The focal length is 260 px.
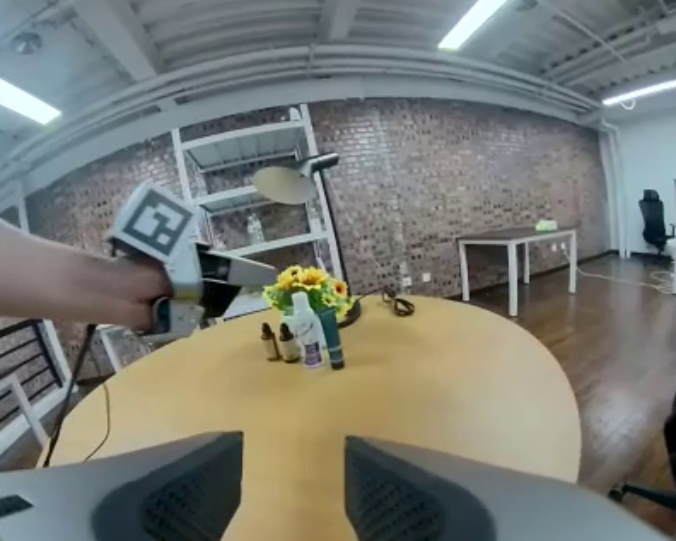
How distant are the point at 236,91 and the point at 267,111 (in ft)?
1.267

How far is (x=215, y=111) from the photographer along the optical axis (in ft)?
7.272

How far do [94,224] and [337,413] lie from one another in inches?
122.00

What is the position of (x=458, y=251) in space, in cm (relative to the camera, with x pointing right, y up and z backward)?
(140.0, 23.9, -294.4)

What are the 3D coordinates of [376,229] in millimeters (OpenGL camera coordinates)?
(399, 426, -2698)

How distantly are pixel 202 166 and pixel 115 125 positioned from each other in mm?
1210

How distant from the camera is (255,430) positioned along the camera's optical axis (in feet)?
0.958

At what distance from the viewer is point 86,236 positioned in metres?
1.974

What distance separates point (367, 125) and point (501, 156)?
71.22 inches

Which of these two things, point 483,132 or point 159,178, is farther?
point 483,132

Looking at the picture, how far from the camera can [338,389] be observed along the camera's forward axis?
1.226 ft

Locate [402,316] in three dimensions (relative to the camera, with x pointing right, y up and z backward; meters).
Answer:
(0.167, -0.116, -0.656)

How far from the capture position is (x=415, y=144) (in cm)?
274.9

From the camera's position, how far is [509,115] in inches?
120.39

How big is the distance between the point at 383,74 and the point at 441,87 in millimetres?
756

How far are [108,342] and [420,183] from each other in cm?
329.5

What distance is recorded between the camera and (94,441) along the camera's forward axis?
255 millimetres

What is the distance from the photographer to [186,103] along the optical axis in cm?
213.8

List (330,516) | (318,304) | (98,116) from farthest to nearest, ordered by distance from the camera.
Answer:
(98,116), (318,304), (330,516)

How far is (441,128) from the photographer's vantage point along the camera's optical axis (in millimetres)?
2815

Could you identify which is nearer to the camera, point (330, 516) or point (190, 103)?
point (330, 516)

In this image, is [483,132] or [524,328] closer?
[524,328]

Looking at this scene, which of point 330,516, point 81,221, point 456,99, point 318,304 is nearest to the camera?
point 330,516
